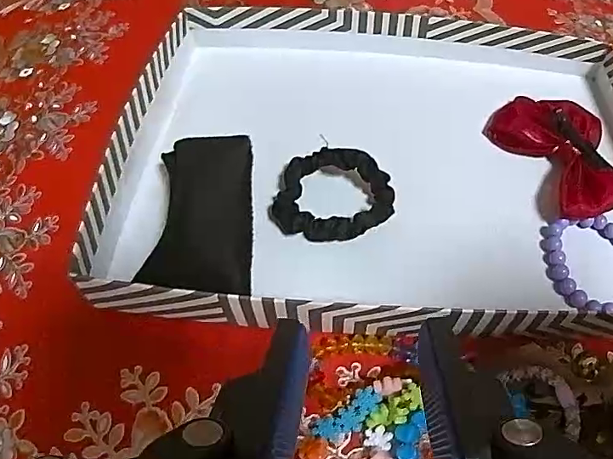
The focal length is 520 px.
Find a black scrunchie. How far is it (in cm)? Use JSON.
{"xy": [291, 221], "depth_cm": 28.0}
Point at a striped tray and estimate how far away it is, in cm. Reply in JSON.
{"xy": [348, 317], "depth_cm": 23.0}
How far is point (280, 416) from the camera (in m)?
0.086
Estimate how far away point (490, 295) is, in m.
0.268
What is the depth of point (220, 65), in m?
0.367
